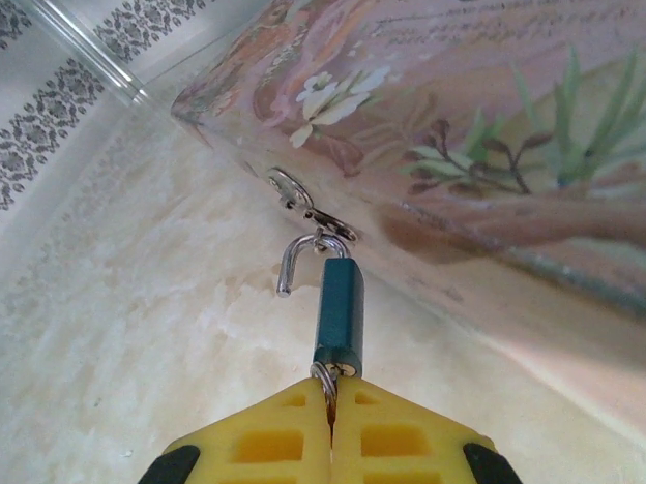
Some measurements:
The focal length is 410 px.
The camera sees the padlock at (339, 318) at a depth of 9.3 centimetres.
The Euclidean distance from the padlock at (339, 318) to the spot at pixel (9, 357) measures 40.6 centimetres.
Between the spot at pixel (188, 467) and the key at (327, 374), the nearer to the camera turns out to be the spot at pixel (188, 467).
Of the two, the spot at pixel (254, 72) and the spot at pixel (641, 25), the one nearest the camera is the spot at pixel (641, 25).
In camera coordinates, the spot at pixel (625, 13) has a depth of 7.1 centimetres.
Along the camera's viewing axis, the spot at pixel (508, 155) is 6.9 centimetres out.
